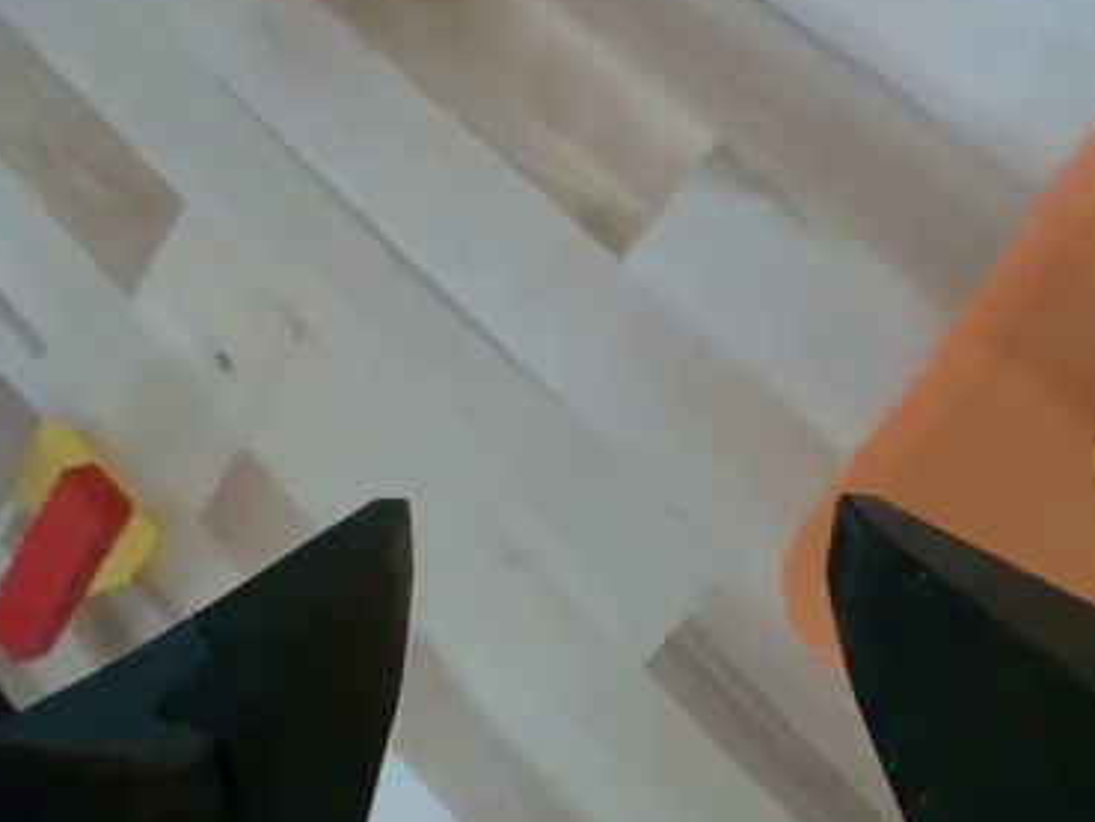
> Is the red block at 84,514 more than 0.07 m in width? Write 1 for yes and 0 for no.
0
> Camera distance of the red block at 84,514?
12.7 in
